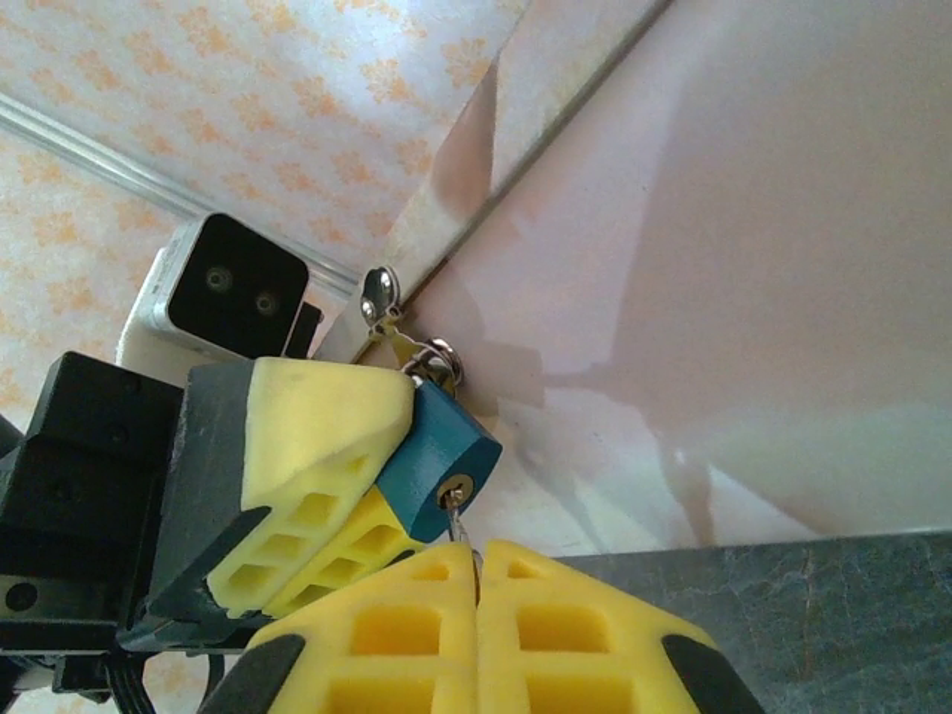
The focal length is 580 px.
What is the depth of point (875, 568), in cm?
17.3
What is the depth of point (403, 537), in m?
0.139
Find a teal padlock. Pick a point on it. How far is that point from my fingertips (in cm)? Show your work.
Where the fingertips would meet: pixel (484, 570), depth: about 9.3 cm
Teal padlock: pixel (444, 449), depth: about 11.3 cm
Ahead = object depth - fingertip depth = 11.3 - 9.3 = 2.0 cm
Right of the fingertips: about -0.8 cm
Down from the fingertips: about -1.6 cm
Distance = sqrt(ahead^2 + right^2 + down^2) = sqrt(2.0^2 + (-0.8)^2 + (-1.6)^2) = 2.7 cm
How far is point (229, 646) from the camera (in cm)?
14.8
